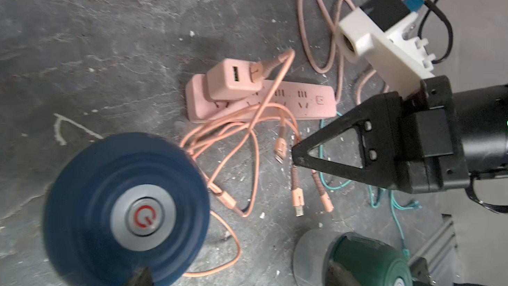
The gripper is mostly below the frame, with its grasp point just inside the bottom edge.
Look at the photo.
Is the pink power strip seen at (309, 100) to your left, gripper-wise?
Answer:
No.
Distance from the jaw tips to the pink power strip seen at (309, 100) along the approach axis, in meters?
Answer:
0.251
